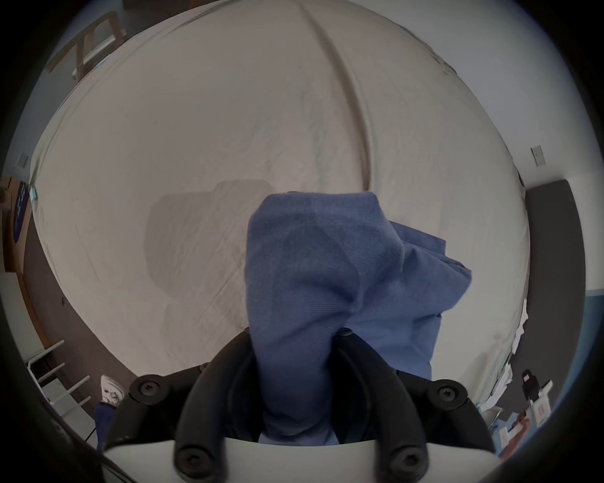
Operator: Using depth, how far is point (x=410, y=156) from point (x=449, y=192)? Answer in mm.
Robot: 86 mm
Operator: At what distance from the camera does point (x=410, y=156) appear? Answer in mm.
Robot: 177 mm
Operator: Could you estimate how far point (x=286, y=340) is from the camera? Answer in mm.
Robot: 76 mm
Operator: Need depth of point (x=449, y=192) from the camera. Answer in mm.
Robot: 194 mm
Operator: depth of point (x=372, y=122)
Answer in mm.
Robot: 172 mm
